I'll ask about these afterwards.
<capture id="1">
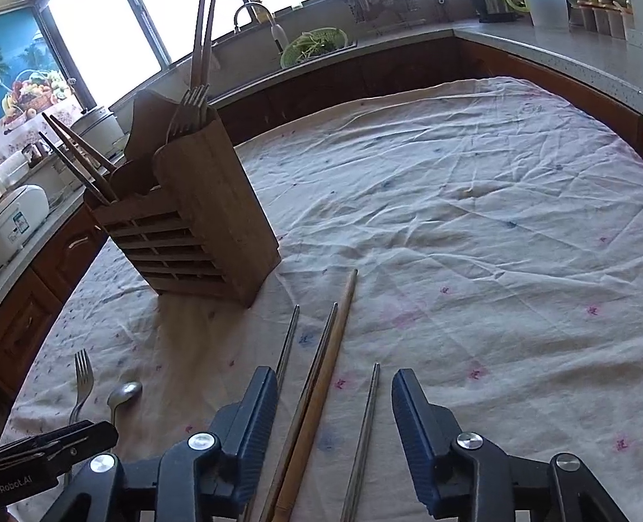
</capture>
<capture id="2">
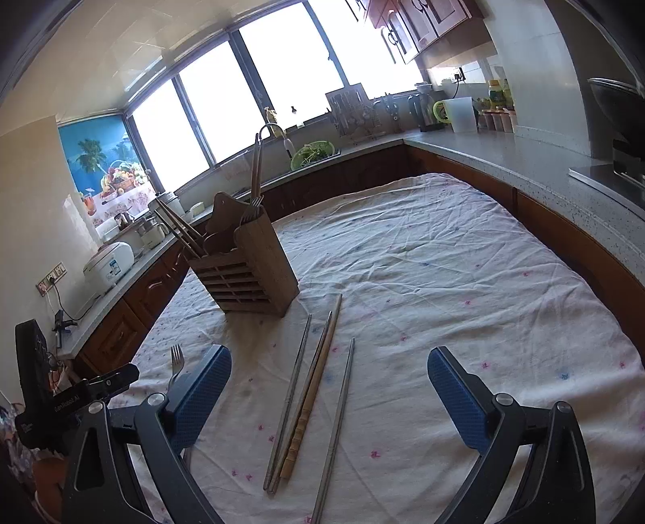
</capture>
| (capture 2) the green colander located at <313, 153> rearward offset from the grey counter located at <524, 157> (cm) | 104.3 |
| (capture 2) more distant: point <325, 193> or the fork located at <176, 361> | point <325, 193> |
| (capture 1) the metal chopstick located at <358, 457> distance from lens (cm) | 14.8 |
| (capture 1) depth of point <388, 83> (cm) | 109.6 |
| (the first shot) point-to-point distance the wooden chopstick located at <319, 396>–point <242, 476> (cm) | 11.4 |
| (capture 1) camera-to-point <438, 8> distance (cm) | 114.9 |
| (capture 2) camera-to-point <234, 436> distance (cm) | 20.4 |
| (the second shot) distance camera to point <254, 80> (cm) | 148.7 |
